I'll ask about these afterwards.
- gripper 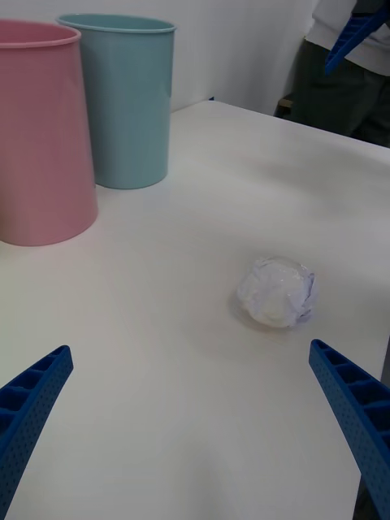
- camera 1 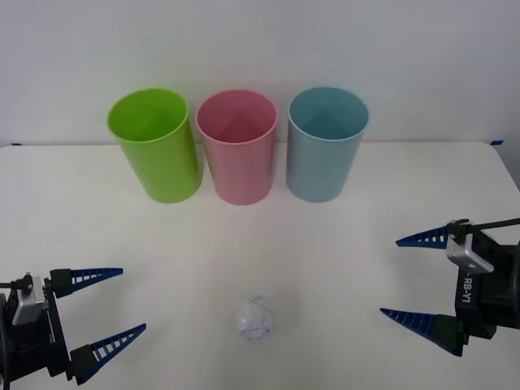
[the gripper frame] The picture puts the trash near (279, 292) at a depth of 30.7 cm.
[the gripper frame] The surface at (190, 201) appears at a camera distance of 49.0 cm.
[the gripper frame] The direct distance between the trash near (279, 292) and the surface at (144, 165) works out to 29.1 cm.
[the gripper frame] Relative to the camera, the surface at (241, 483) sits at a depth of 23.6 cm.
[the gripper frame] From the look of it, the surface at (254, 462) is 24.6 cm from the camera.
